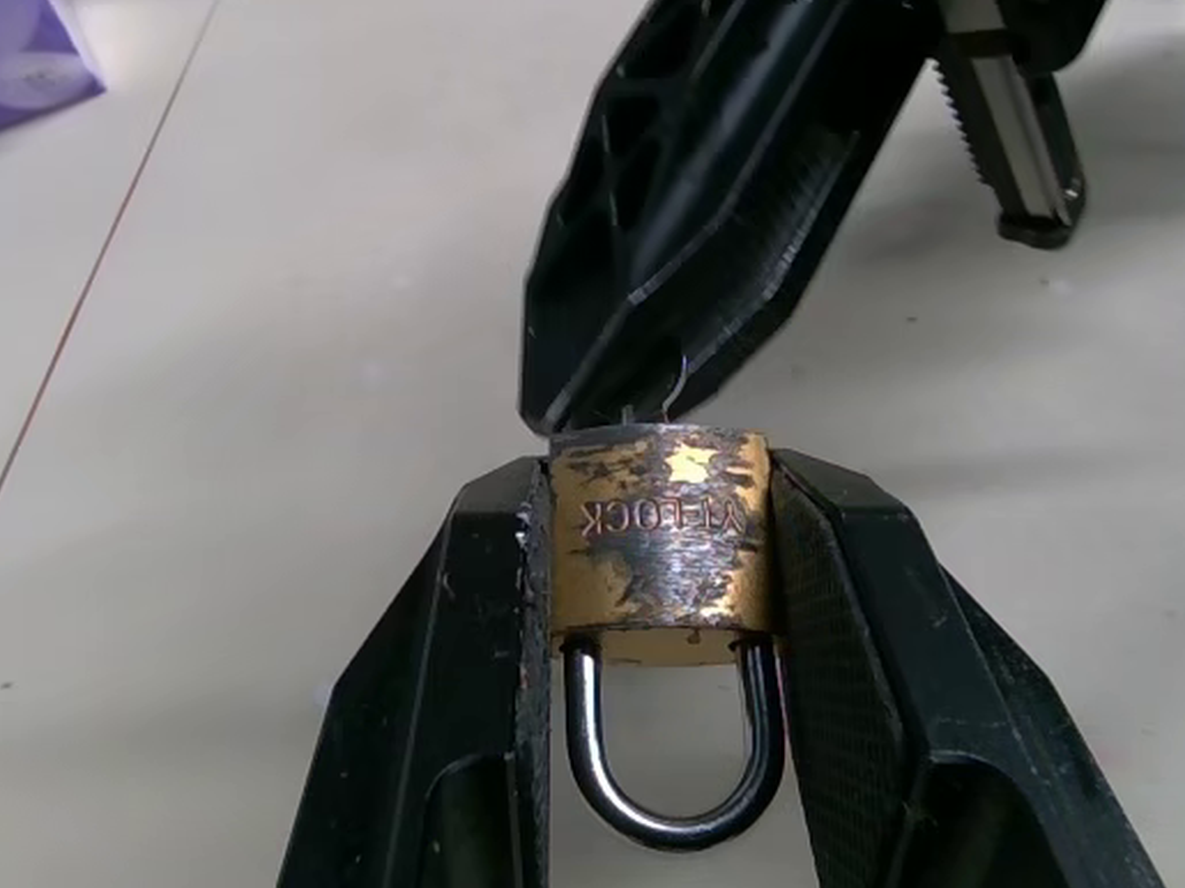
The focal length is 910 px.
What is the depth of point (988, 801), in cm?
5.8
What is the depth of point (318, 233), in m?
0.287
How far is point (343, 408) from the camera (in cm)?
23.8
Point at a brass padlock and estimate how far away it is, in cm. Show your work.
Pixel: (659, 557)
Endpoints: (654, 425), (675, 848)
Span in the image = sqrt((675 - 654)**2 + (848 - 425)**2) = 424 px
Real span ~ 4.1 cm
Distance from the camera = focal length * real span / span in the image = 910 * 4.1 / 424 = 8.8 cm
